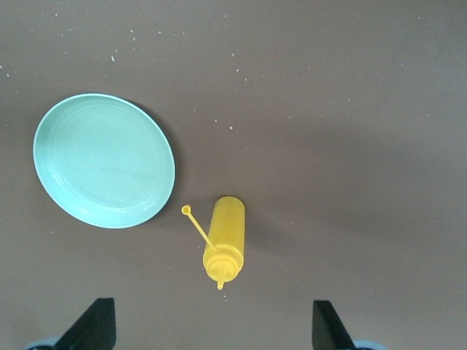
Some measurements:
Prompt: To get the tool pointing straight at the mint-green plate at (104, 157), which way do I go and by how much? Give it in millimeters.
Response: 184 mm to the left; 61 mm up

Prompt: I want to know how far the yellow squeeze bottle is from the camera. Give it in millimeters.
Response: 376 mm

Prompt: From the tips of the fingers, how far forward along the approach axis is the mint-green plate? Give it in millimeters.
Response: 339 mm

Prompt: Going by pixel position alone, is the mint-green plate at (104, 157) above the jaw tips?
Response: yes

